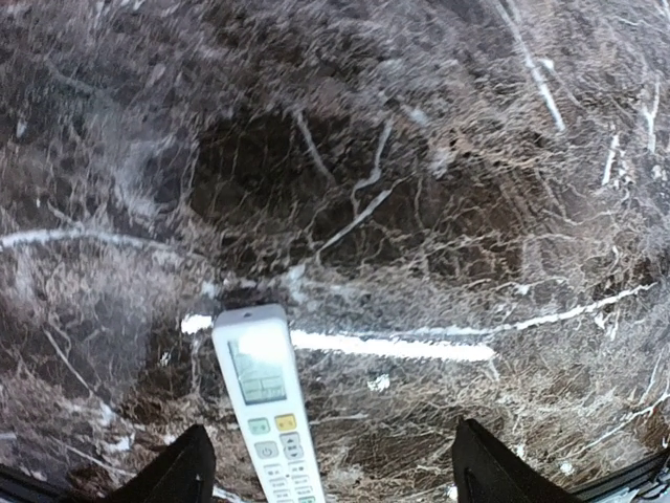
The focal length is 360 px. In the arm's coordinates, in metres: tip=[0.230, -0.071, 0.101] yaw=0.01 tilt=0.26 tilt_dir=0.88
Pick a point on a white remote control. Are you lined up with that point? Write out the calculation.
White remote control: at (252, 341)
Spot straight below the gripper: (302, 322)
Error right in the image: about -0.025 m
Error up in the image: about 0.000 m
Image right, in the arm's axes = (cos(yaw), sin(yaw)) = (cos(0.01), sin(0.01)) = (1.000, 0.010)
Image up, in the arm's axes = (-sin(yaw), cos(yaw)) = (-0.010, 1.000)
Move = error right * image right + error up * image up = -0.025 * (1.000, 0.010) + 0.000 * (-0.010, 1.000) = (-0.025, 0.000) m
Goal = tip + move = (0.230, -0.071) + (-0.025, 0.000) = (0.205, -0.071) m
Distance to move = sqrt((-0.025)^2 + 0.000^2) = 0.025 m
Lined up (within 0.02 m)? 0.025 >= 0.02, so no
